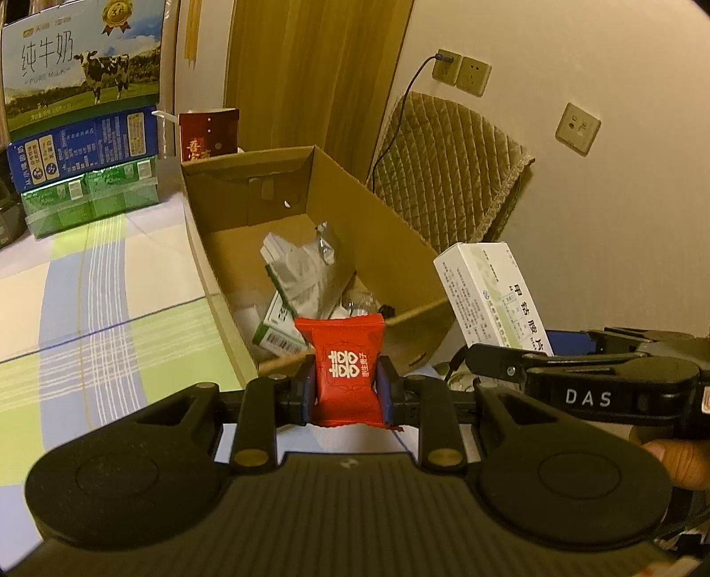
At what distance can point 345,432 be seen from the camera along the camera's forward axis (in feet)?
1.016

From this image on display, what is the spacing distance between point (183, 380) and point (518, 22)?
92.2 centimetres

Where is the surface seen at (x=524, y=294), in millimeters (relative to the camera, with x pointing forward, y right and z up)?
(219, 130, -9)

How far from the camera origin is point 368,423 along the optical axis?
13.4 centimetres

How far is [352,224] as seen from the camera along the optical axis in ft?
1.499

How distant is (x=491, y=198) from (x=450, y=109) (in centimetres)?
25.0

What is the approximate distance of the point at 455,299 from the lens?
0.202 m

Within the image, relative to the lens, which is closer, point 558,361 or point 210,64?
point 558,361

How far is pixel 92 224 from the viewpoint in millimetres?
450

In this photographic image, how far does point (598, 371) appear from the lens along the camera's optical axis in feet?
0.357

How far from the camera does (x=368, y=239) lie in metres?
0.432

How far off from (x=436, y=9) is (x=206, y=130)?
708 mm

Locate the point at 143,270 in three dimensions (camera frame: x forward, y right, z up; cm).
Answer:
(41.0, -29.5, 1.8)

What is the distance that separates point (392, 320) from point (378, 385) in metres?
0.120

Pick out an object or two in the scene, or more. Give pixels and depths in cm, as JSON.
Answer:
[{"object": "foil pouch", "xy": [306, 270], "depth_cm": 32.9}, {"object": "open cardboard box", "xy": [391, 231], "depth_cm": 38.7}, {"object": "red candy packet", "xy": [347, 360], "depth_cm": 14.4}]

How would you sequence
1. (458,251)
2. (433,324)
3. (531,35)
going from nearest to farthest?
(458,251) → (433,324) → (531,35)

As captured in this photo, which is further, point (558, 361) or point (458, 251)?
point (458, 251)

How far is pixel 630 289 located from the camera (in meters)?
0.522
